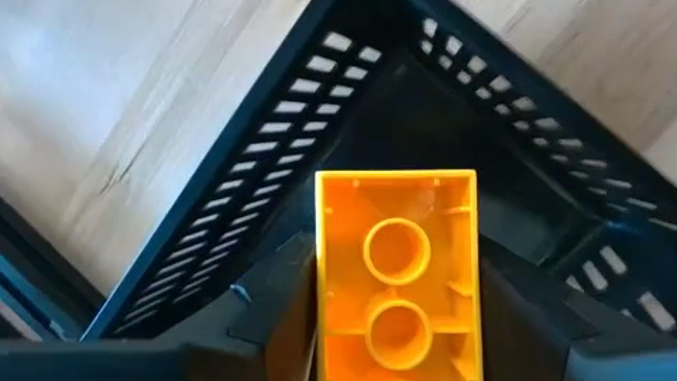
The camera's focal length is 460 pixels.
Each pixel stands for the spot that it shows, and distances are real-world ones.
Tell me the distance between the point at (447, 43) and the point at (219, 102). Around 91 millimeters.
how far is the point at (515, 40) from the point at (301, 335) in real life Around 107 millimeters.
What's the spatial distance between the point at (499, 230) and the point at (260, 227)? Around 85 millimeters.
Which one is closer up, the point at (260, 227) or the point at (332, 83)? The point at (332, 83).
Who is nearer to the camera, the point at (301, 335) or the point at (499, 230)? The point at (301, 335).
